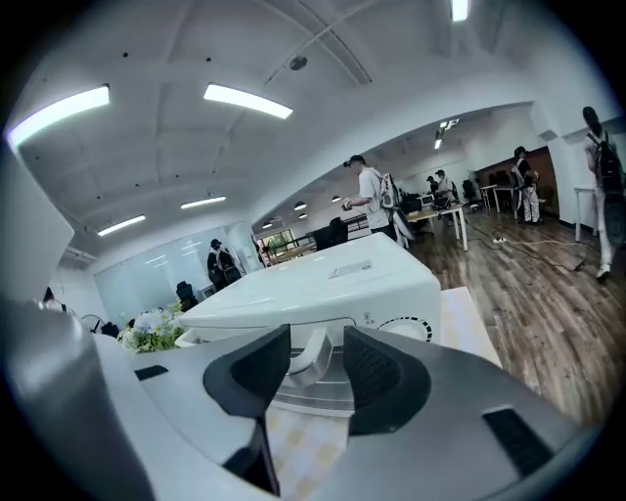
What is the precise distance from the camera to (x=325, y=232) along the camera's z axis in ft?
6.481

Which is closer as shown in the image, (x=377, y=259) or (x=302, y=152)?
(x=377, y=259)

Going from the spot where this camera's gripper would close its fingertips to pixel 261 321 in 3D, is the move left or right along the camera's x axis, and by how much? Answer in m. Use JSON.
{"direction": "left", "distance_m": 0.051}

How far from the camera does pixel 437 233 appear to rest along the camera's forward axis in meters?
3.250

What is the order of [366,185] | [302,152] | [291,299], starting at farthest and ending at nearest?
[302,152] > [366,185] > [291,299]

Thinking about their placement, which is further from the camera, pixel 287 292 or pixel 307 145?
pixel 307 145

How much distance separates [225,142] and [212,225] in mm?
2709

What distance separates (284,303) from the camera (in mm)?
139

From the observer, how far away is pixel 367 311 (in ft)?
0.353

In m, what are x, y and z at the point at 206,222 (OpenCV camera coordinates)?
(-3.674, -1.048, 4.233)

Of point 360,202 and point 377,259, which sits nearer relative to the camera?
point 377,259

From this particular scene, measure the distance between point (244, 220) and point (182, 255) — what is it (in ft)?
8.004

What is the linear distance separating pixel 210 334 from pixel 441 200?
3.141 metres

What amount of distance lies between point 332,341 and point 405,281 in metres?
0.082

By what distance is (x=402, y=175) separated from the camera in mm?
3470

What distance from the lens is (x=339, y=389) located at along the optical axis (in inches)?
7.69

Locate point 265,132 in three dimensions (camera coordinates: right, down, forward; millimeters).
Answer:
(-1269, -3002, 2953)

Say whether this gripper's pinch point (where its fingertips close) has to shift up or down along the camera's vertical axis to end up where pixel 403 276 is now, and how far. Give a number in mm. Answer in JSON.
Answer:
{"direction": "up", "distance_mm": 36}

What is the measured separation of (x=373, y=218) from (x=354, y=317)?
1837 mm

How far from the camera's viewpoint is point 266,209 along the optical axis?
4557mm

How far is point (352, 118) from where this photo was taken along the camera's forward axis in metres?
2.292

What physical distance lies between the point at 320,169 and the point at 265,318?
359.7 centimetres

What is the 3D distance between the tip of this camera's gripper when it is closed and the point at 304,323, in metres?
0.018

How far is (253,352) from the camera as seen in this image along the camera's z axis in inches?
2.44

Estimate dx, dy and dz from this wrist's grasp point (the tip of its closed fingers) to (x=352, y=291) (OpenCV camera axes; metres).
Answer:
(0.035, -0.024, 0.007)

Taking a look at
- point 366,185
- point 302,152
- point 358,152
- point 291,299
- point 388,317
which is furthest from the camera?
point 302,152

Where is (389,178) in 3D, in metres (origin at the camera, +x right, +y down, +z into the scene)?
(0.924, -0.958, 1.654)
